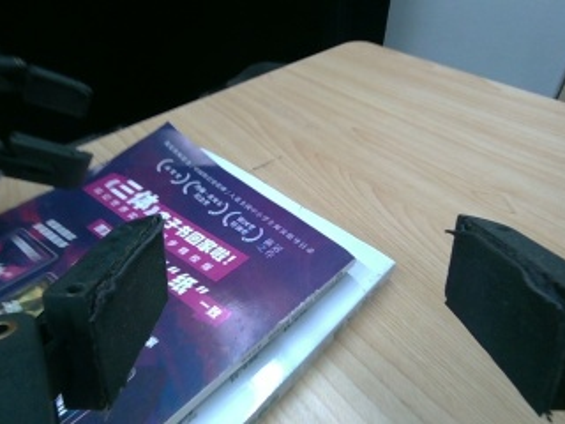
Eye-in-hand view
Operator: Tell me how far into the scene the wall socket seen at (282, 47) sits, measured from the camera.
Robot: This image doesn't seem to have a wall socket in it.
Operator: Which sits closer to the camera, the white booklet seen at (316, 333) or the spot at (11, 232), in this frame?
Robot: the white booklet seen at (316, 333)
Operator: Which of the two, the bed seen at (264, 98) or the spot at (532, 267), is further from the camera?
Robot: I can't tell, because I don't see any bed.
